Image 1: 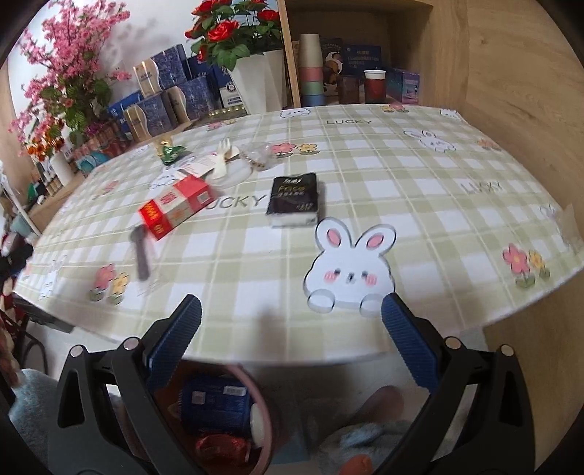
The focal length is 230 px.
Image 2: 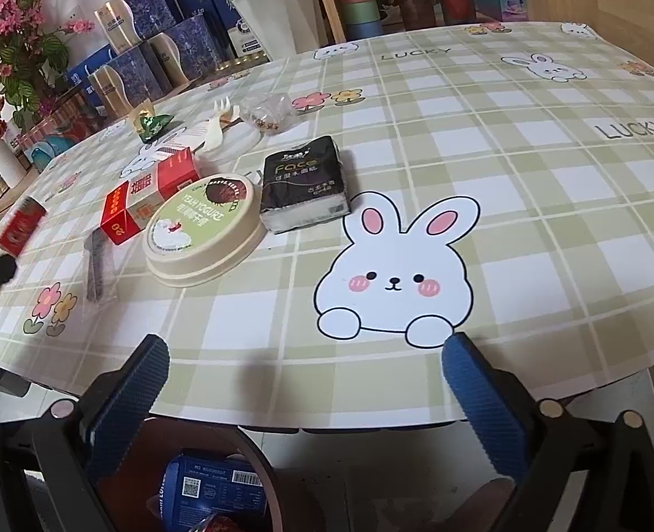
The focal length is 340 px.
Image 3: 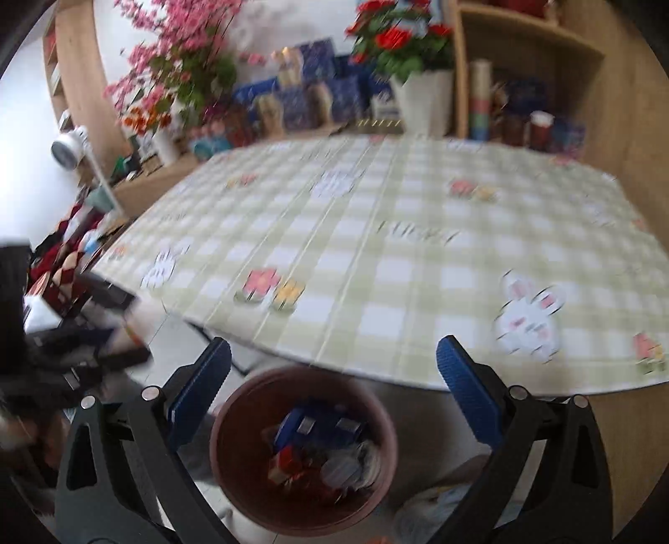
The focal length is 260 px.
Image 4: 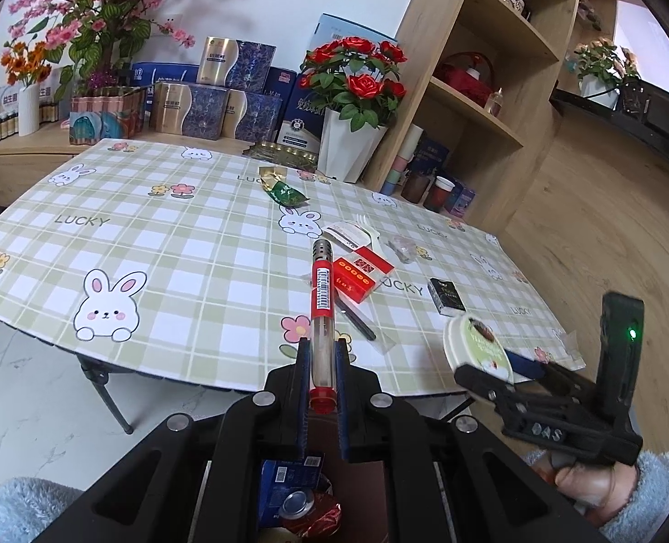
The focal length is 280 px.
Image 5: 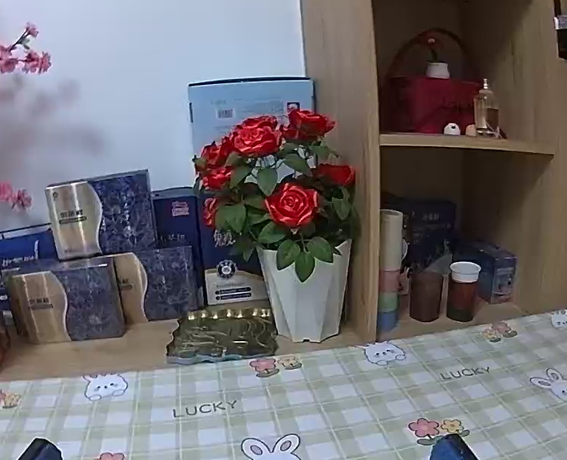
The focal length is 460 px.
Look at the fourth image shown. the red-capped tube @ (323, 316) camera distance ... 12 cm.
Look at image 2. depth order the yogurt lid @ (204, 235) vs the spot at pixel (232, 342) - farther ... The yogurt lid @ (204, 235).
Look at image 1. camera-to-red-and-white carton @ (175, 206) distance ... 23 cm.
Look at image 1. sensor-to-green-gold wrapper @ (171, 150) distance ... 38 cm.
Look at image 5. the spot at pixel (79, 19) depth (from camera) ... 92 cm.
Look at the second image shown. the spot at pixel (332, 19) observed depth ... 47 cm.
